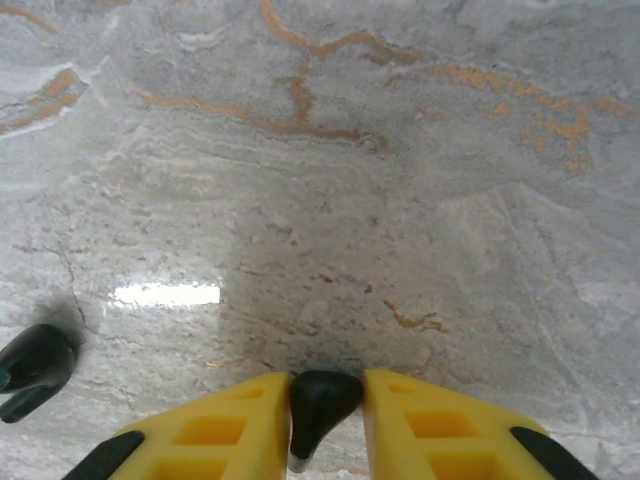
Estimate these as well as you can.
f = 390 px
> What distance separates point [507, 130] from the camera? [cm]
7.3 cm
> What distance separates the black earbud at [320, 401] from the camera? [cm]
8.4 cm
> What distance separates point [430, 91] from the camera? [cm]
7.1 cm
> What distance separates point [339, 438] from the camera? [cm]
9.9 cm
> What distance separates point [466, 205] from the camera? [cm]
7.8 cm
> What distance separates point [209, 23] from the camera? [cm]
6.9 cm
